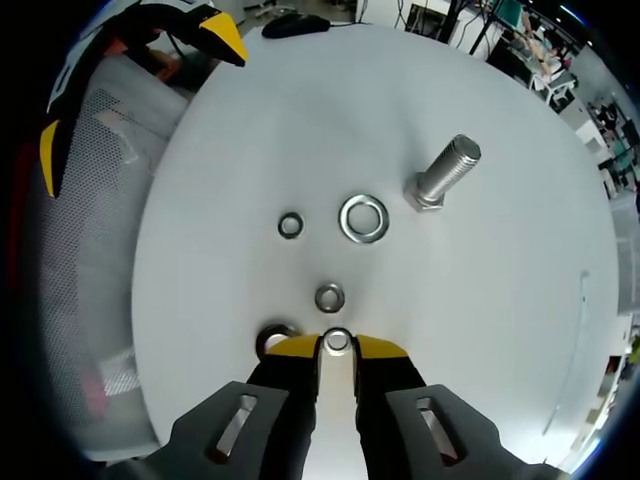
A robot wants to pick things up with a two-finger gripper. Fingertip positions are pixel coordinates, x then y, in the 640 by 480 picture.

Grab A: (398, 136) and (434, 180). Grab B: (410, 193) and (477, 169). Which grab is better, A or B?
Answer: B

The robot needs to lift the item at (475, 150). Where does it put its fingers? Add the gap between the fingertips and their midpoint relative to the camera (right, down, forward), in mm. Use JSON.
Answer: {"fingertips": [[410, 154], [473, 194]], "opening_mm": 48, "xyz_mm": [72, -43, 113]}

